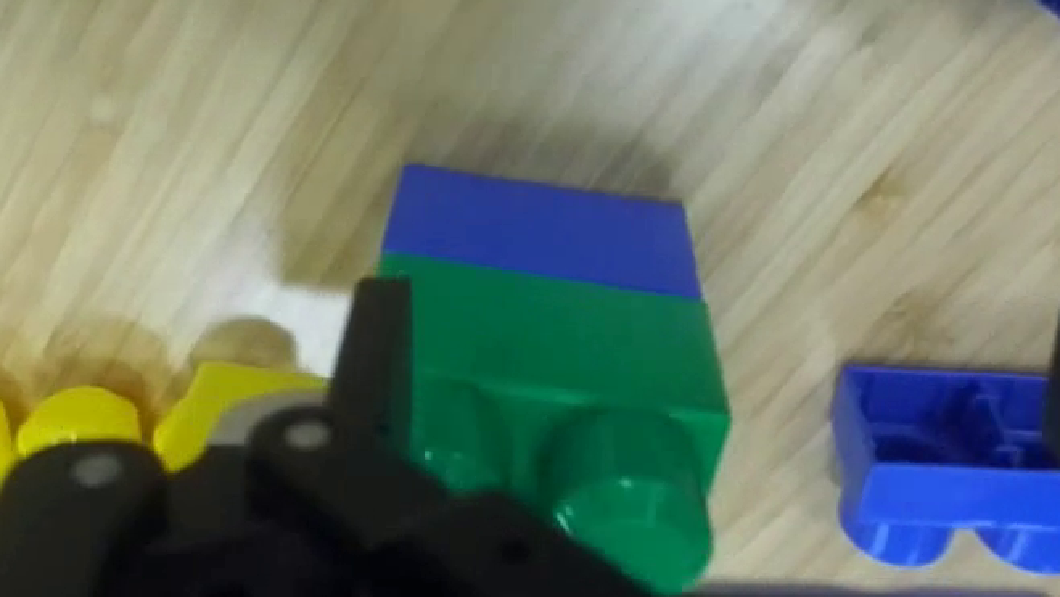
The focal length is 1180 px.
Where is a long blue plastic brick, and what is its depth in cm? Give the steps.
Position in the image: (517, 226)
Edge pixels: (391, 208), (692, 251)
Span in pixels = √((692 - 391)² + (251 - 208)²) = 304 px
Actual span ≈ 6.2 cm
Depth = focal length · actual span / span in pixels = 1180 · 6.2 / 304 = 24.1 cm
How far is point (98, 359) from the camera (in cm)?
28.1
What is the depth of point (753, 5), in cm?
24.2
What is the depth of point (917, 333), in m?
0.278
